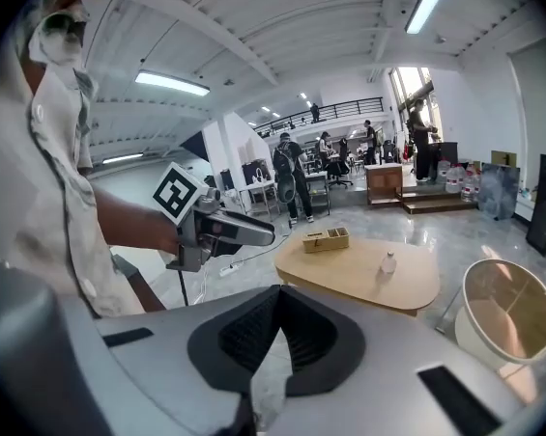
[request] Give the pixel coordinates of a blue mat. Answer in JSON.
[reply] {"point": null}
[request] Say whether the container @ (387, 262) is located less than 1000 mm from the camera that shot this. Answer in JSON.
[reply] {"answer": true}
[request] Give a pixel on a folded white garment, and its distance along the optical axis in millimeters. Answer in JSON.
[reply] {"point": null, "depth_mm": null}
